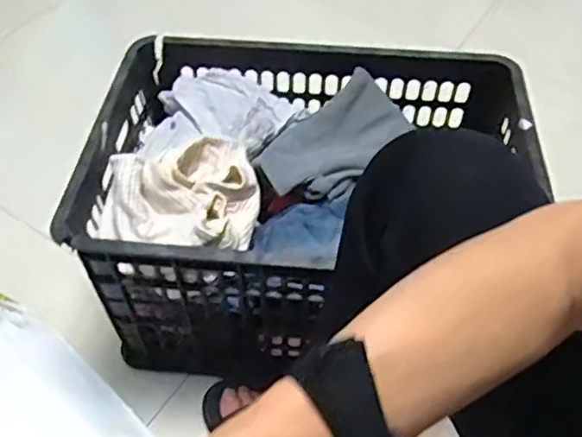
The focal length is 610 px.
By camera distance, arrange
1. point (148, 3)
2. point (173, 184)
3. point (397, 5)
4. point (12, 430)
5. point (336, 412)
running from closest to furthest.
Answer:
1. point (336, 412)
2. point (173, 184)
3. point (12, 430)
4. point (397, 5)
5. point (148, 3)

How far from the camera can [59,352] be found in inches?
29.45

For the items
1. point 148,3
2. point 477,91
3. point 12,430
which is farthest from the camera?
point 148,3

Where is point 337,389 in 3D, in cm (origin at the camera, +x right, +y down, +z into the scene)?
(2.0, 7.4, 26.2)

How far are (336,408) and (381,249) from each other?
0.510ft

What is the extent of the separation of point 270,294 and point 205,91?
0.298 meters

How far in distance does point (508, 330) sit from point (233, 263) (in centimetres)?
33.6

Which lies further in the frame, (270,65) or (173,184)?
(270,65)

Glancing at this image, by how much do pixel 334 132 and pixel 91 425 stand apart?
456 millimetres

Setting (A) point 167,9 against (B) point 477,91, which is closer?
(B) point 477,91

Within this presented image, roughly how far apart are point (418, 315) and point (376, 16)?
2.059 metres

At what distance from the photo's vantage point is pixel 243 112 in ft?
2.485

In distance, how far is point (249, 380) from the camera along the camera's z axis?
2.526 ft

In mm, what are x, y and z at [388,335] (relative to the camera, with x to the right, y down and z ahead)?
(44, 53, 276)

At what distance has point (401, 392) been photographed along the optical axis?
0.892ft

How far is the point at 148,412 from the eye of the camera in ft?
2.359

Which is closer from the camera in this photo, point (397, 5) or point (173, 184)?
point (173, 184)

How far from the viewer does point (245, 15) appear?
2399 millimetres

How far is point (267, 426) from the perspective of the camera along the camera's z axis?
258mm

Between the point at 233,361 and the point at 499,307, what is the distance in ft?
1.731

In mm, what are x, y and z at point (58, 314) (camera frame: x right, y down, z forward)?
(-298, 123, 777)

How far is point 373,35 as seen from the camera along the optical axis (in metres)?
2.244

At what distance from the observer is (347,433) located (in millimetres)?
265
